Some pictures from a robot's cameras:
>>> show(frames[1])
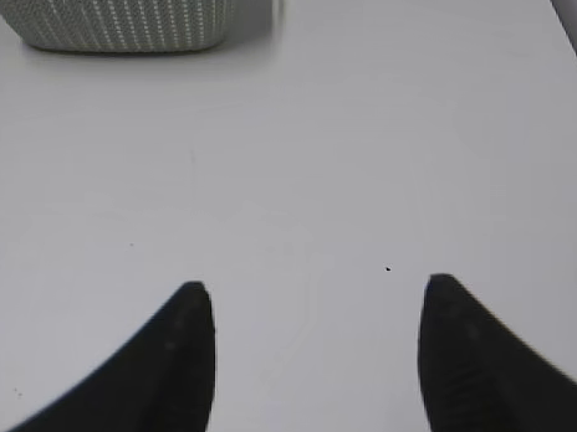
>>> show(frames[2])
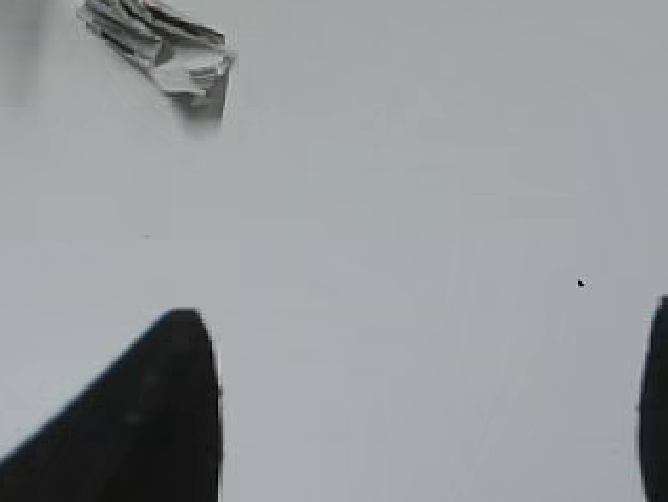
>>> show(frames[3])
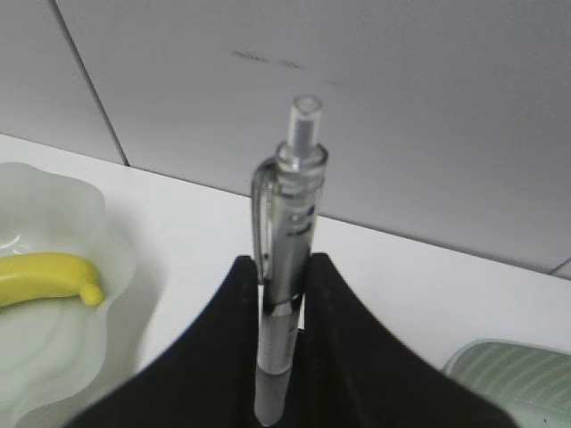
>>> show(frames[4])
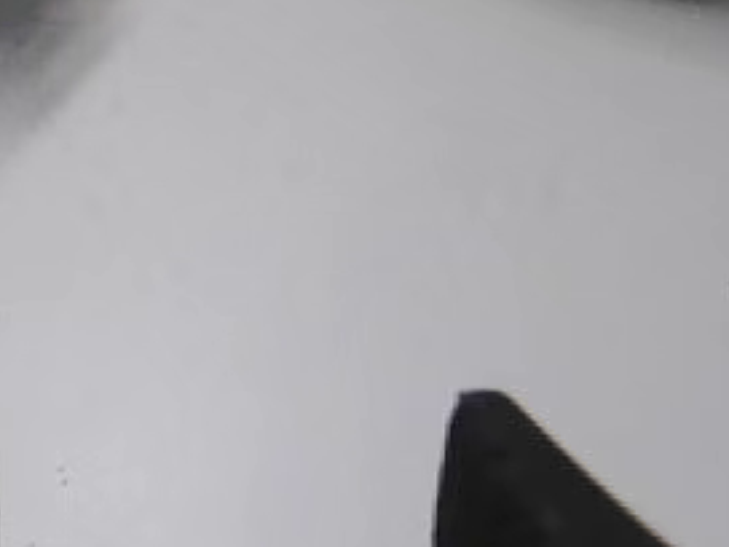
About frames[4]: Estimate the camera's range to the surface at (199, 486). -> 36.3 cm
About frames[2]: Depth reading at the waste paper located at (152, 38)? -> 44.1 cm
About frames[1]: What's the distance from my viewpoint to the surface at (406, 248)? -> 38.9 cm
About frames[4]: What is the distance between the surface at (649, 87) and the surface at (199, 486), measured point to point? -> 22.2 cm
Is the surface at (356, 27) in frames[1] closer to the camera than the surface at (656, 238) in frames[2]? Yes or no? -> no
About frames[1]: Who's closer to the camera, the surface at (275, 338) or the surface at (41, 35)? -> the surface at (275, 338)
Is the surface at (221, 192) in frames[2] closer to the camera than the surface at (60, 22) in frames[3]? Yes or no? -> no
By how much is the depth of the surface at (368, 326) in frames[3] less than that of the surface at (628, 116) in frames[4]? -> 38.2 cm
